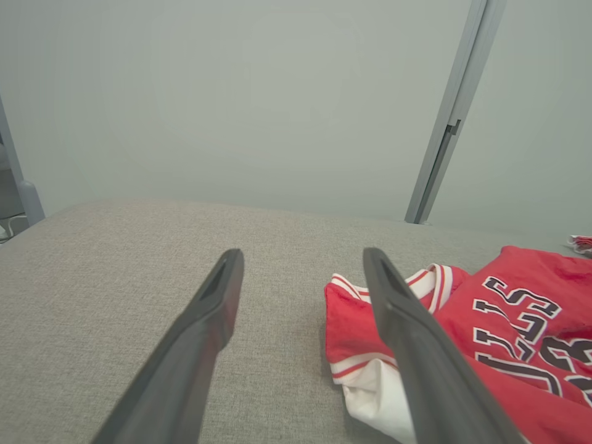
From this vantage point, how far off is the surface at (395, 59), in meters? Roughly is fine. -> 0.63 m or so.
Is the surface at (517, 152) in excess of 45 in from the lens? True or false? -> False.
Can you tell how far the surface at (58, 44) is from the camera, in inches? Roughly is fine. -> I'd say 24 in.
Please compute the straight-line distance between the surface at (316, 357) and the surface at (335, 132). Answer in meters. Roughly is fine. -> It's about 0.57 m.
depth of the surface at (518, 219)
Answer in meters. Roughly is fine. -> 0.79 m from the camera.
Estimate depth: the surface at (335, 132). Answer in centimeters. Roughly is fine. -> Roughly 69 cm from the viewpoint.
